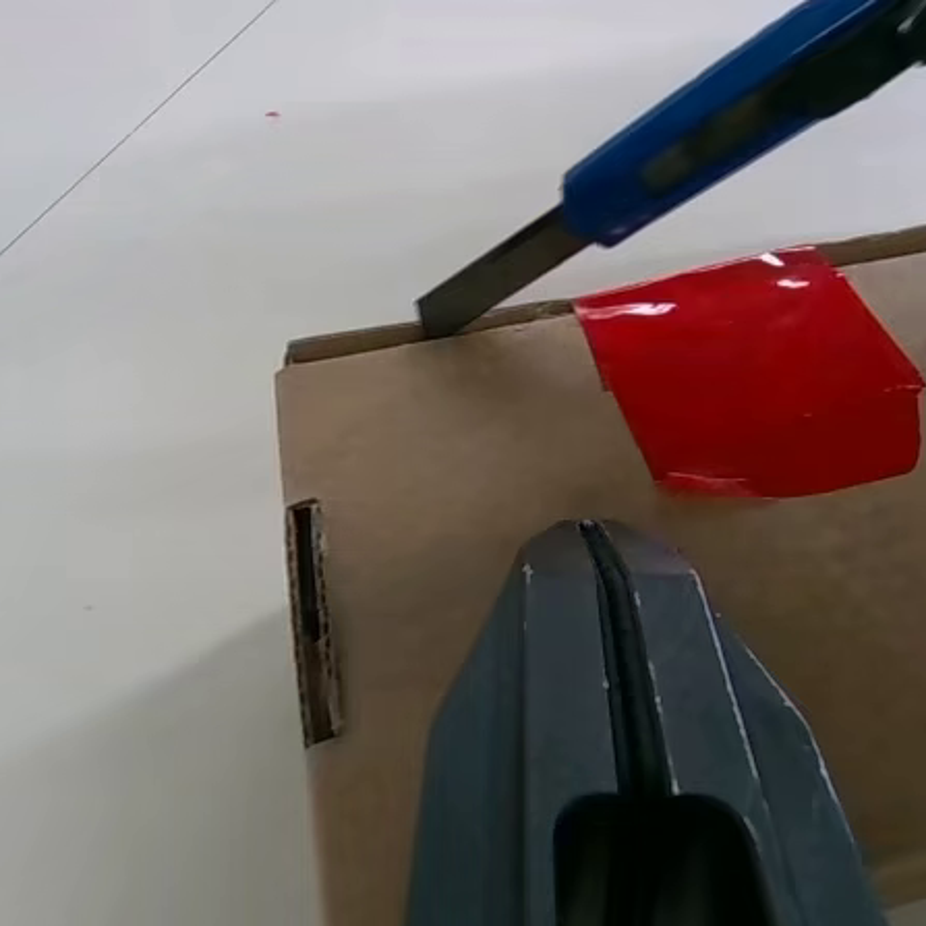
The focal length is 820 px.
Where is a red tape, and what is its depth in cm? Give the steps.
Pixel: (753, 373)
Opposite edges: (623, 413), (900, 348)
Apparent size = √((900 − 623)² + (413 − 348)²) = 285 px
True size ≈ 4.6 cm
Distance from the camera = focal length × true size / apparent size = 820 × 4.6 / 285 = 13.2 cm
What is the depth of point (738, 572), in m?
0.10
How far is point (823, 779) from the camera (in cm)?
6.0
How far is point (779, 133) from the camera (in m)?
0.11
